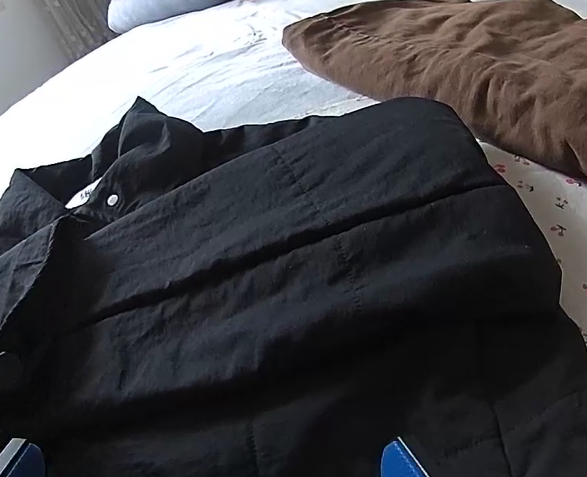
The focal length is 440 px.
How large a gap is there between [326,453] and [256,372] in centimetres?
4.8

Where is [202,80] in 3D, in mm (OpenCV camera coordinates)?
(-133, -255, 654)

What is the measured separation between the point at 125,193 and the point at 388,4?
0.485m

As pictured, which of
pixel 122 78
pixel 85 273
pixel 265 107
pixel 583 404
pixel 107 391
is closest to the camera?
pixel 583 404

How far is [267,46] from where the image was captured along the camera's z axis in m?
0.716

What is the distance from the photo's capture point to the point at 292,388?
7.31 inches

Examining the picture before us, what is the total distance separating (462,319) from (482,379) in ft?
0.094

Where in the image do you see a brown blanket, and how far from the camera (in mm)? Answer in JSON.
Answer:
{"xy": [544, 107], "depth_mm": 292}

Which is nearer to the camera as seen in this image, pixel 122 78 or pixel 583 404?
pixel 583 404

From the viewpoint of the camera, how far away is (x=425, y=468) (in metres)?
0.091

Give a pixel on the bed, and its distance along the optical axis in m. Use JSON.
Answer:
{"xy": [184, 64], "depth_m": 0.771}

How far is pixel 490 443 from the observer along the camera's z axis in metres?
0.153

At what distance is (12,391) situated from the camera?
0.644 ft

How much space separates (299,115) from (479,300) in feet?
1.043

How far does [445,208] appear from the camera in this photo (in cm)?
21.6

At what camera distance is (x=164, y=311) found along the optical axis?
0.766 feet

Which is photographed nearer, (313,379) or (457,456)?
(457,456)

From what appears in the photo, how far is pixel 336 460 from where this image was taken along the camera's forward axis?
0.541 ft

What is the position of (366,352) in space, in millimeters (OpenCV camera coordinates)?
(33, 49, 188)
